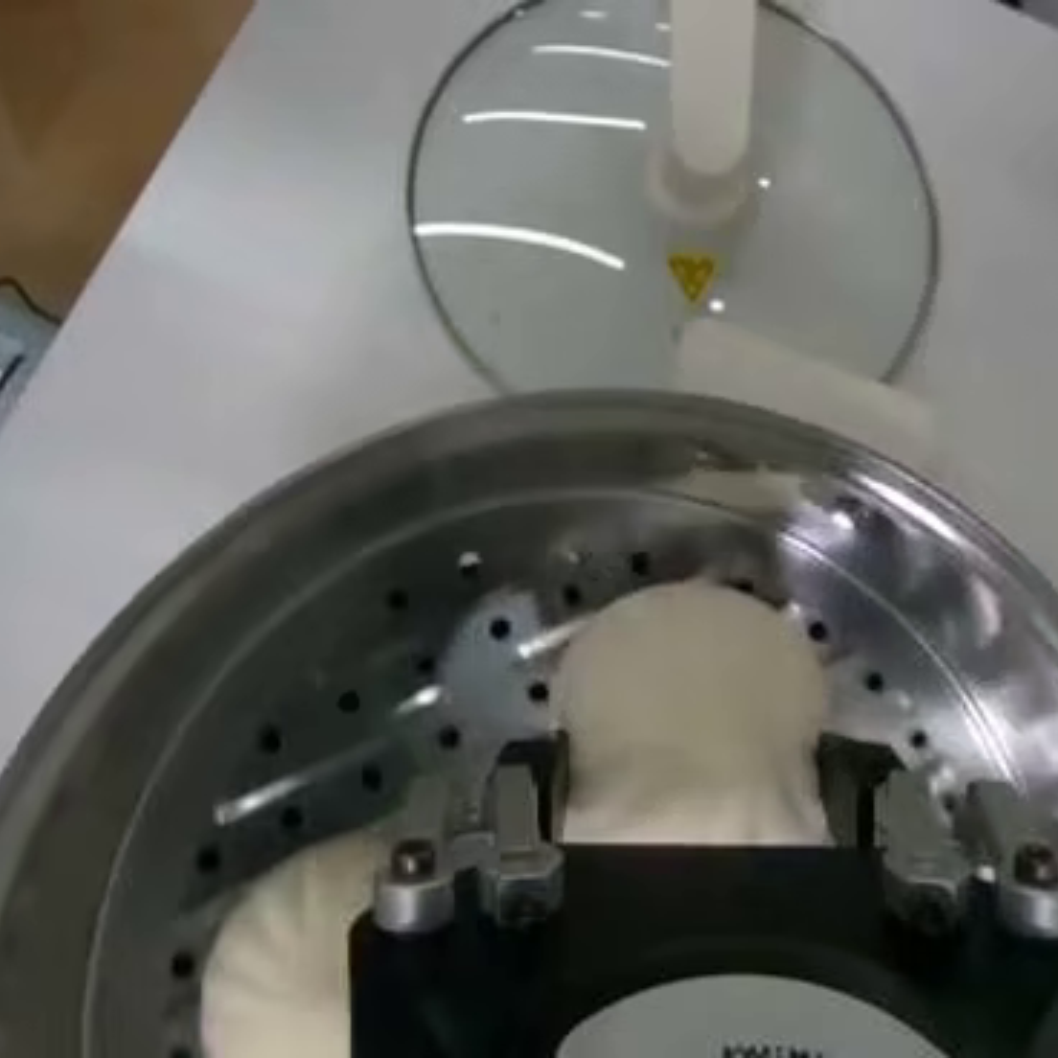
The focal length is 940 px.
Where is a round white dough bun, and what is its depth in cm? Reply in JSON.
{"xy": [691, 700], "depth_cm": 23.2}
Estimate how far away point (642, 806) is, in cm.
22.7
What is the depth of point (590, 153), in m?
0.505
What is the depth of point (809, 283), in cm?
50.6
